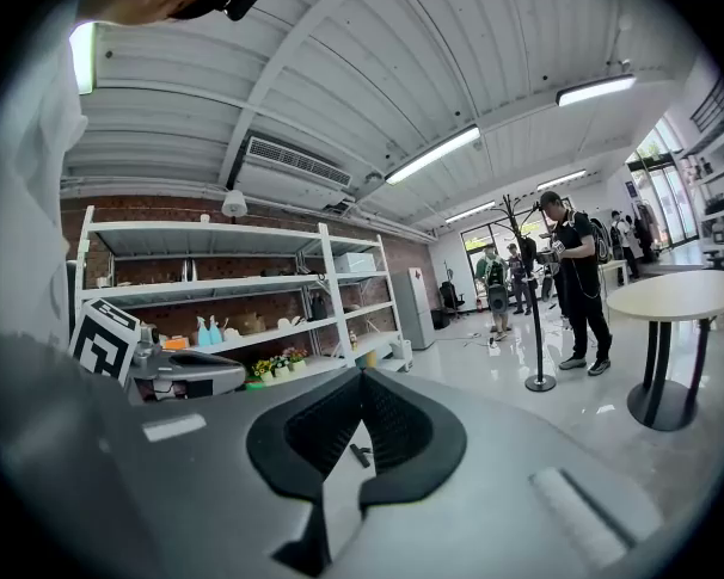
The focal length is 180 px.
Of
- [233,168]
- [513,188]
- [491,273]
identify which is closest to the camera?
[233,168]

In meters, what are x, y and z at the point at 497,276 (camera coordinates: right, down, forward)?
(2.083, -0.199, 2.383)

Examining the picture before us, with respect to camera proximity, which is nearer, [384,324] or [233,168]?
[233,168]

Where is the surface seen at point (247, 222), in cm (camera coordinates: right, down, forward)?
(-132.7, -77.3, 183.6)

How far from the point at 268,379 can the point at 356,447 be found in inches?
35.16

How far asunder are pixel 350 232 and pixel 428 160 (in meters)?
1.730

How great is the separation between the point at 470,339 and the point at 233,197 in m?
3.757

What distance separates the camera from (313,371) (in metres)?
1.435

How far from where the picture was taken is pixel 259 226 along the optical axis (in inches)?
76.14

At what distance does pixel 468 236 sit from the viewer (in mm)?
4586

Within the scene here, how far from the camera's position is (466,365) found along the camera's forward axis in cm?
200.3

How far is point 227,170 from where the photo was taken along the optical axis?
1.381 meters

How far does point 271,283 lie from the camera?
1.299m

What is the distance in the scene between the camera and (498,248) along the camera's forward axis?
4.029m

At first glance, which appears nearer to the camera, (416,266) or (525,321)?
(525,321)

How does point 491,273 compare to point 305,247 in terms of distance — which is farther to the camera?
point 491,273

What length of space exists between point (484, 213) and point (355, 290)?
14.099ft

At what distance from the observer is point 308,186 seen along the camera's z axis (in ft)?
6.243

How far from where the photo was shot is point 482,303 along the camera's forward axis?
459.4 cm

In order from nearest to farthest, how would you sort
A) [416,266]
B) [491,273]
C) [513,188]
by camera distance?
[491,273]
[513,188]
[416,266]

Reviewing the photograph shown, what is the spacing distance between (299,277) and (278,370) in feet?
2.683

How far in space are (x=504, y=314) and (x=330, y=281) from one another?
2.723m

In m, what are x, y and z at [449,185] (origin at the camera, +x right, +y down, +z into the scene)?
(1.637, -1.950, 2.903)
